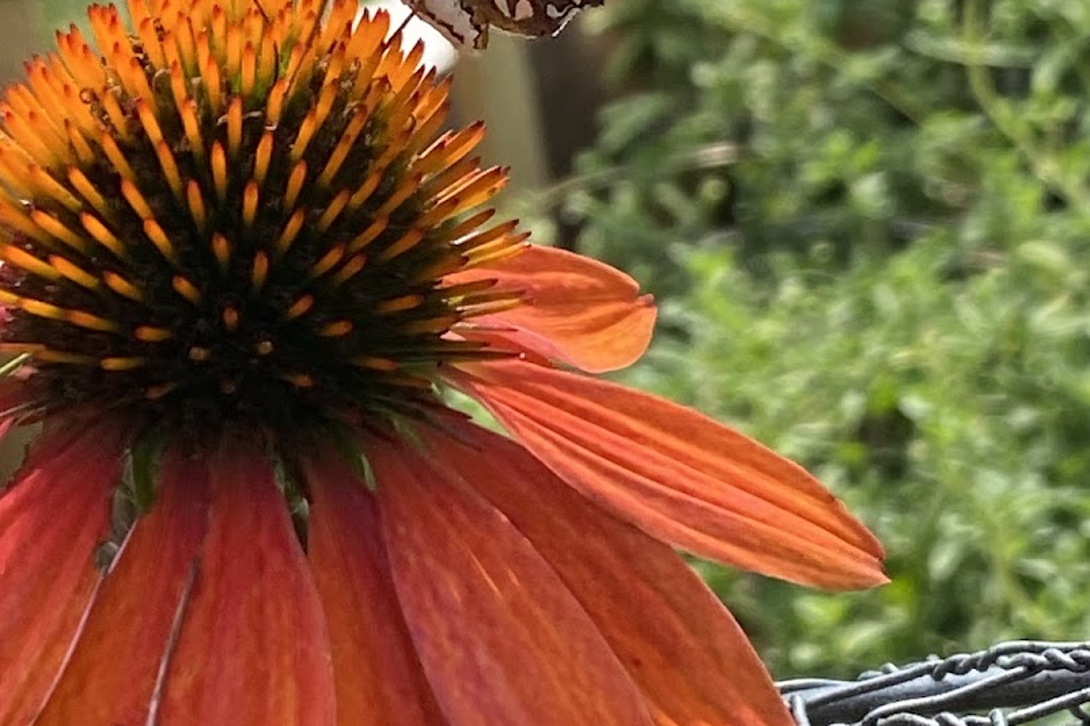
Need depth of the coneflower petal located at (682, 476) from the camera. Tell me briefly. -> Around 193 mm.
What's the depth of the spot at pixel (139, 438) in this frame? Tell me briefly. -> 188 mm or so.
Kindly provide the distance between the coneflower petal located at (682, 476) and the spot at pixel (22, 526). Tell me briefly. -> About 40 mm apart.
I need the actual distance from the spot at pixel (169, 31) to the spot at pixel (139, 438), not the on-screen one. Tell me briefly. -> Close to 27 mm.
I want to know how far the spot at pixel (174, 65) is from the camera. Tell me briefly. -> Its depth is about 197 mm.
the depth at the spot at pixel (169, 31)? Tell me briefly. -> It's roughly 200 mm from the lens.
